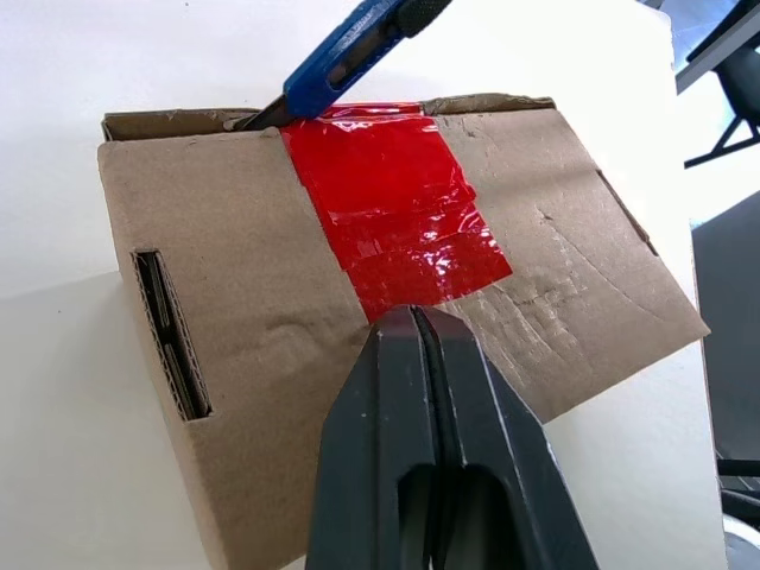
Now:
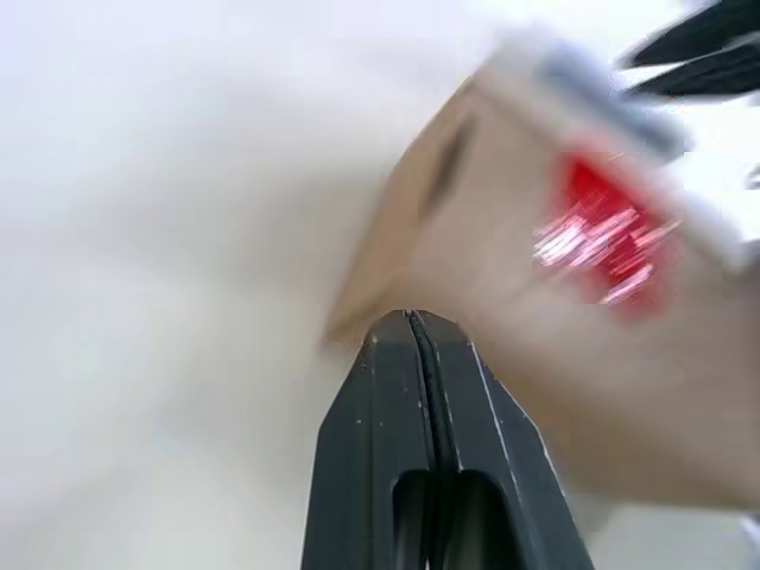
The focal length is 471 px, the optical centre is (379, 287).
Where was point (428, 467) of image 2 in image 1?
on the gripper
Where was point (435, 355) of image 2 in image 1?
on the gripper
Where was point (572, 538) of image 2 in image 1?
on the gripper
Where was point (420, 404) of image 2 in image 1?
on the gripper
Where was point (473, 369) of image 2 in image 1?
on the gripper
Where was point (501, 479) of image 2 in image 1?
on the gripper
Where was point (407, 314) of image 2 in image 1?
on the gripper
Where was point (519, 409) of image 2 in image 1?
on the gripper
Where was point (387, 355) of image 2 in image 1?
on the gripper
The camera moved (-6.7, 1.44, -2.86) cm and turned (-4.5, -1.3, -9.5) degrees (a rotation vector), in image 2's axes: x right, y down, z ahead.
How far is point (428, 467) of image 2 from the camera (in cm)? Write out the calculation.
Match in image 1: it moves with the camera, so can't triangulate
Estimated depth ≈ 5.6 cm
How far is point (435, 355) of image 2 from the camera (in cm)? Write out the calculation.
Match in image 1: it moves with the camera, so can't triangulate
Estimated depth ≈ 7.2 cm
